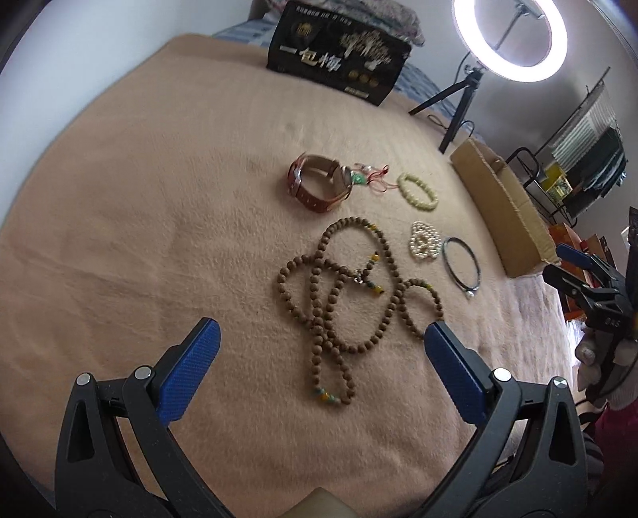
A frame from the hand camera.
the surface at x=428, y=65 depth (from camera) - 1.220 m
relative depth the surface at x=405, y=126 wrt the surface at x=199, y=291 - 0.256 m
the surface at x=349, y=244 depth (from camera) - 0.207 m
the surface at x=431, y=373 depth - 0.173 m
